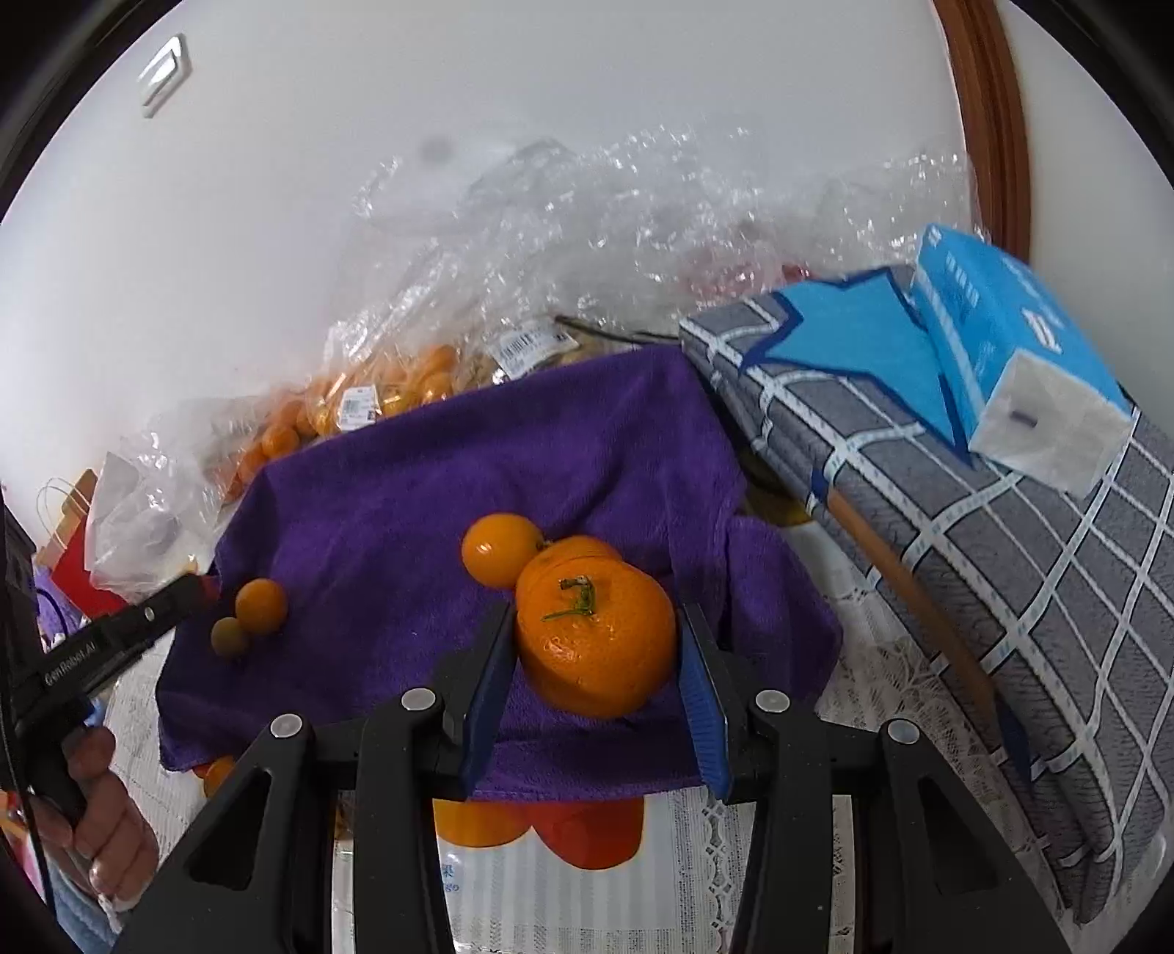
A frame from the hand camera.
- Would a 0.024 m slot accommodate the large orange seen at (596, 624) widthwise? Write 1 for yes and 0 for no.
- 0
- which is deeper the large orange seen at (596, 624) or the purple towel seen at (617, 448)
Answer in a sentence.
- Comparing the purple towel seen at (617, 448) and the large orange seen at (596, 624), the more distant object is the purple towel.
